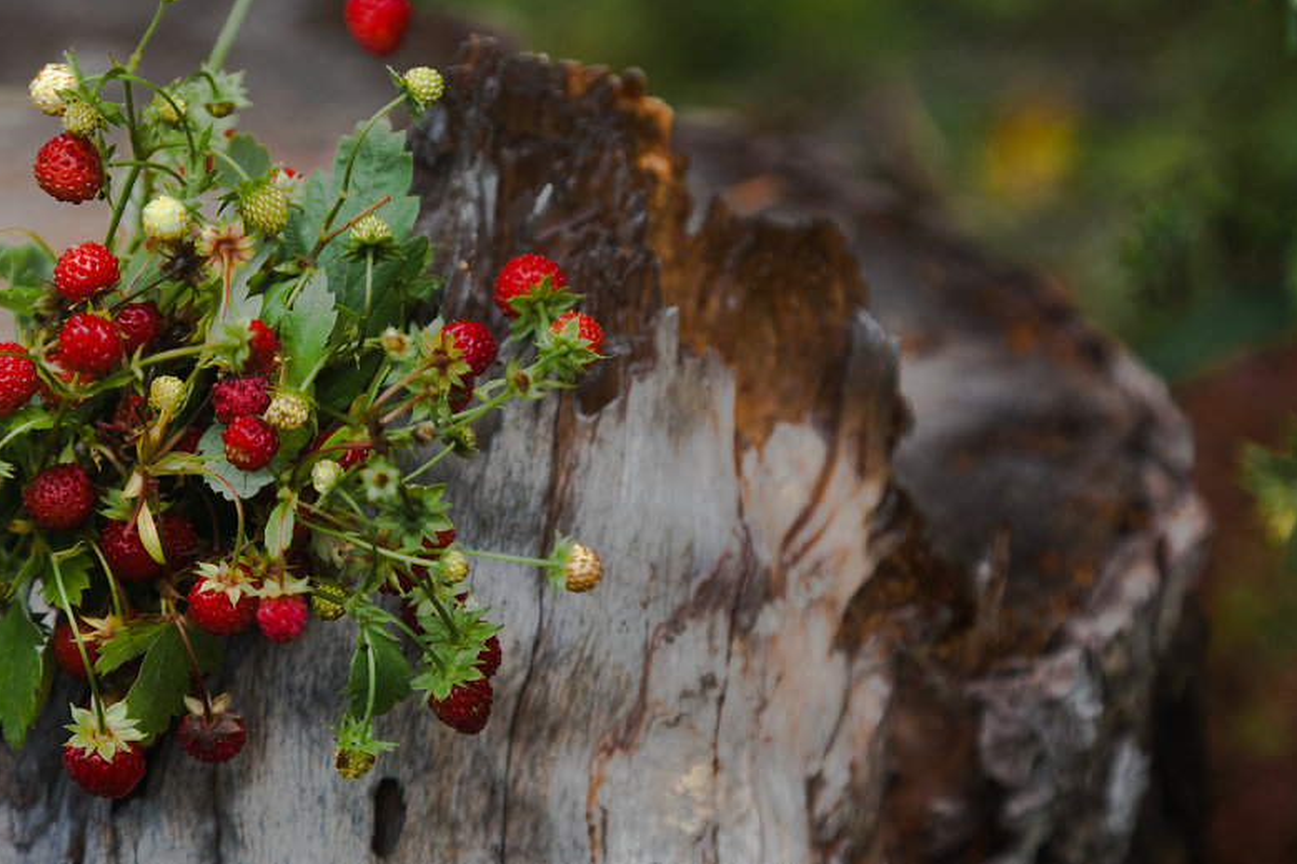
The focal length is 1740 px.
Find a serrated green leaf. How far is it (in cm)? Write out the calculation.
Position in the image: (12, 675)
Edge pixels: (12, 746), (17, 591)
Size in the image = √((17 - 12)² + (746 - 591)²) = 155 px
Real size ≈ 2.5 cm
Depth = focal length · real size / size in the image = 1740 · 2.5 / 155 = 28.1 cm
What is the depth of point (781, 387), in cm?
33.4
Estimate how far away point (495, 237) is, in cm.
32.2
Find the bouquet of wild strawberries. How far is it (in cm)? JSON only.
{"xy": [220, 392], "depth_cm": 26.9}
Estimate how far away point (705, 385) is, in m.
0.32
